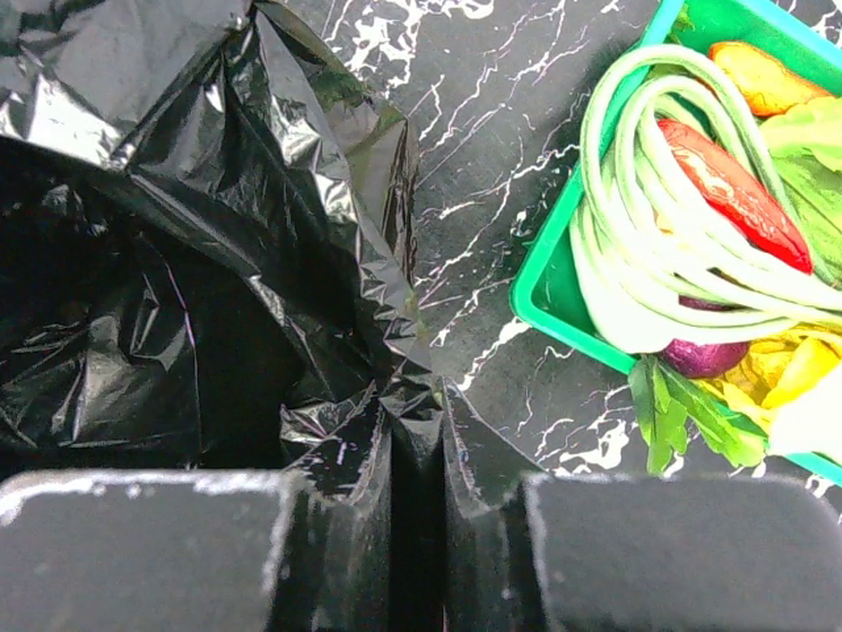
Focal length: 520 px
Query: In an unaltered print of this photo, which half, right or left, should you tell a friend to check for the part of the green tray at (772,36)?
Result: right
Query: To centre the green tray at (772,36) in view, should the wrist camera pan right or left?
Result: right
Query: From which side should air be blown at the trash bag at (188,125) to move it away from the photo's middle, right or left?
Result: right
